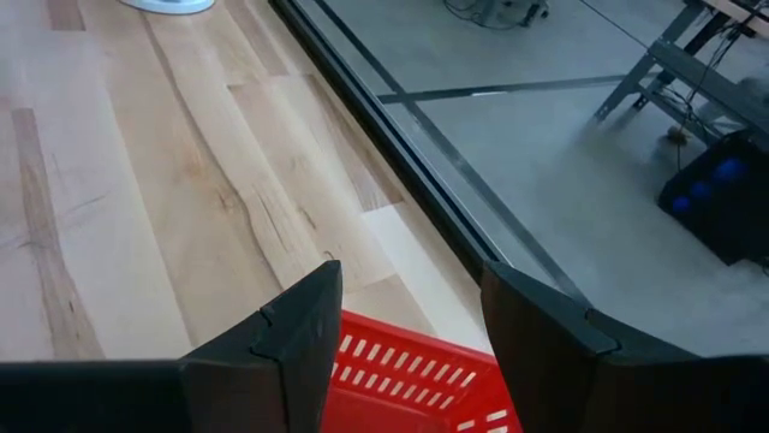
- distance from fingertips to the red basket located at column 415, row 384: 11.0 cm
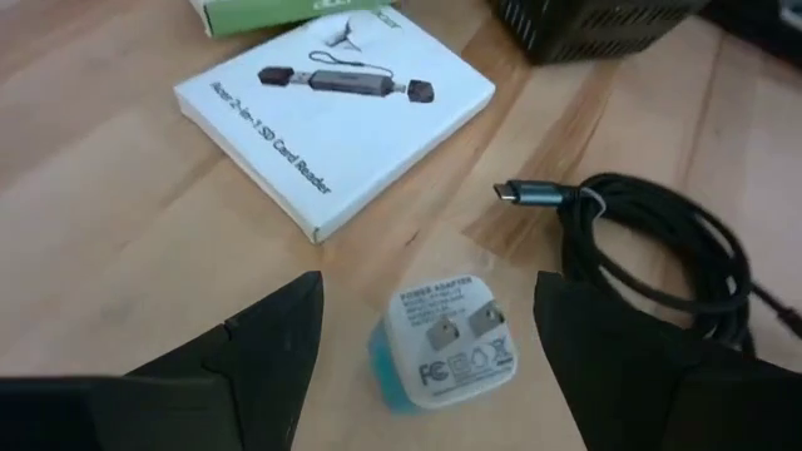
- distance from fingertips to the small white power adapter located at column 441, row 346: 1.5 cm
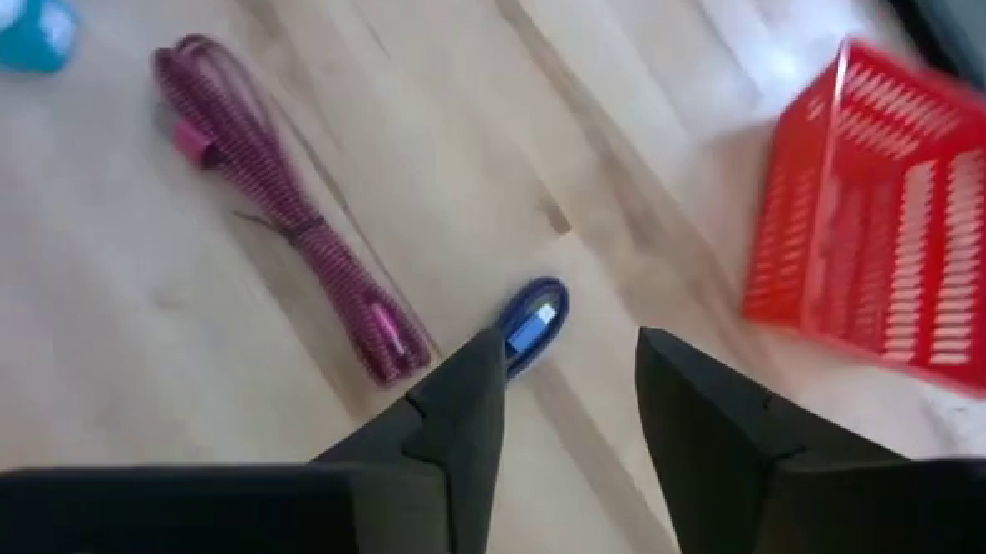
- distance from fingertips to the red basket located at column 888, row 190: 30.1 cm
